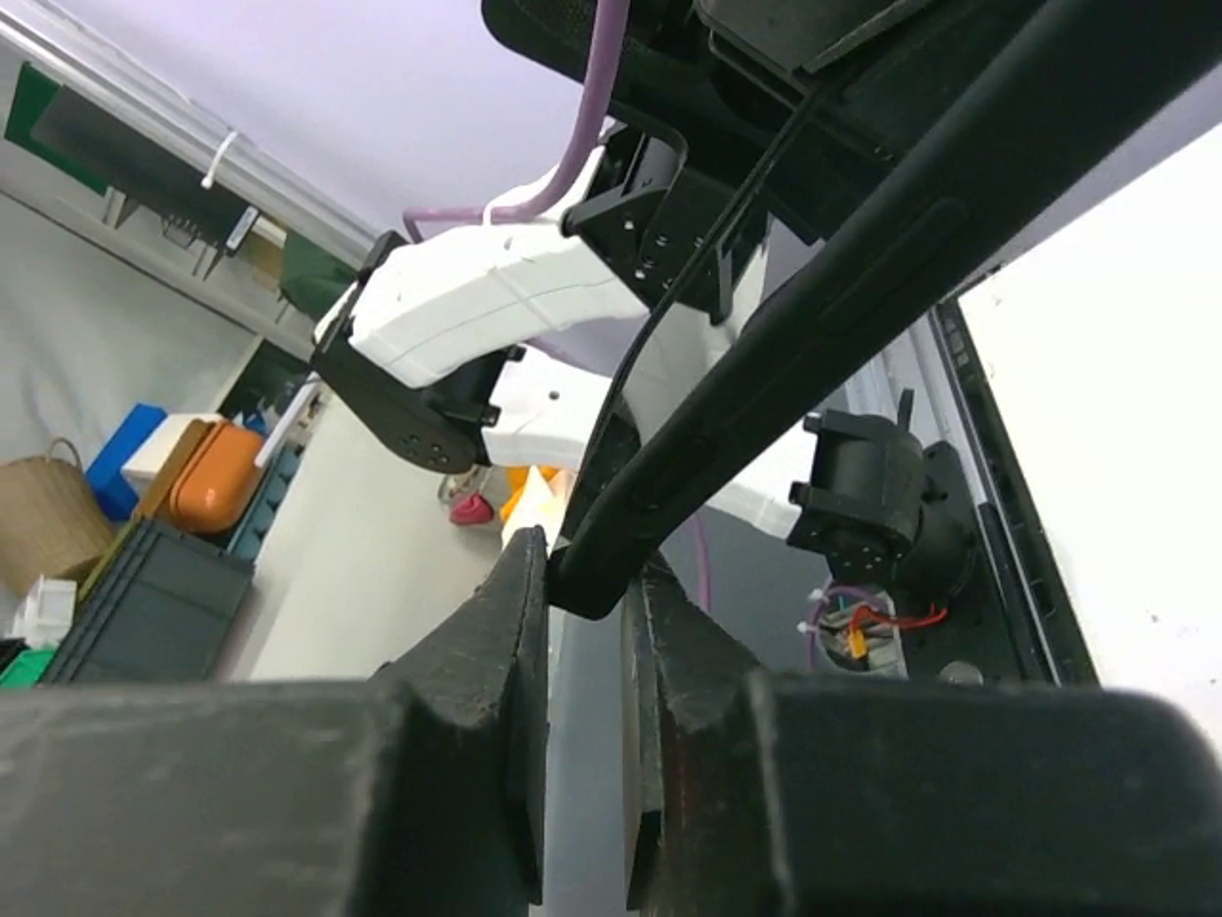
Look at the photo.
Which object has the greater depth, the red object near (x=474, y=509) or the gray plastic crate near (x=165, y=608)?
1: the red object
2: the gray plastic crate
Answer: 1
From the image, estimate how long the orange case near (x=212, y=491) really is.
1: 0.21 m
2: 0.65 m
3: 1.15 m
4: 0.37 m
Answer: 4
